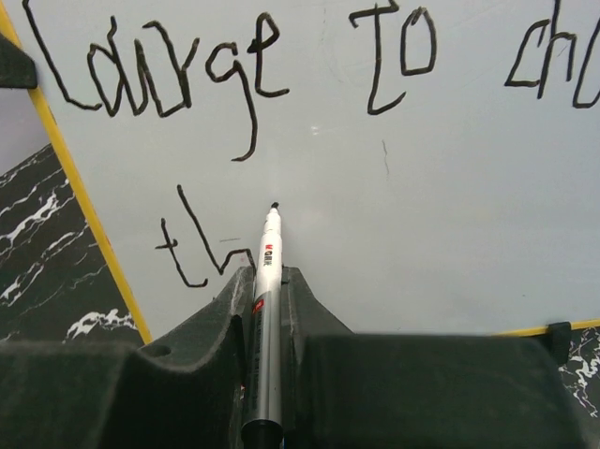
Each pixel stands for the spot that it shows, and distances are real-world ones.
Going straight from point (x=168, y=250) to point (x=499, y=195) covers 18.0 centimeters.
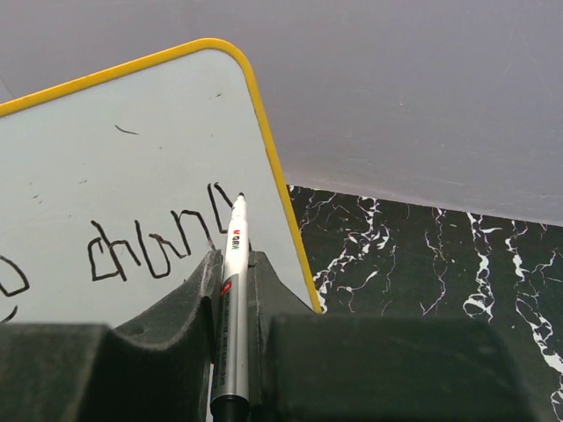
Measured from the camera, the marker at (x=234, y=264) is 12.6 centimeters away.
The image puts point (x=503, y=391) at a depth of 3.2 centimeters.
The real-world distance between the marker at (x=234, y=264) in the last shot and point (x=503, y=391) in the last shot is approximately 10.1 centimeters.
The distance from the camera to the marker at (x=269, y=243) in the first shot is 17.7 centimeters.
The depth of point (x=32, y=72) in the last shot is 59.7 centimeters.
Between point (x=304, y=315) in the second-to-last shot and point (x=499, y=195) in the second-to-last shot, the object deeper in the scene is point (x=499, y=195) in the second-to-last shot.
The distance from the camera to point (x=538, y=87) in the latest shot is 37.5 centimeters.
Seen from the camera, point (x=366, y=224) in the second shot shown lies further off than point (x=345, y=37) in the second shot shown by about 7.1 centimeters.
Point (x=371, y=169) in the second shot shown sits 49.7 centimeters from the camera.
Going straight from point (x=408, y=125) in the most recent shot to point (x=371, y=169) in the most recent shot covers 7.5 centimeters.
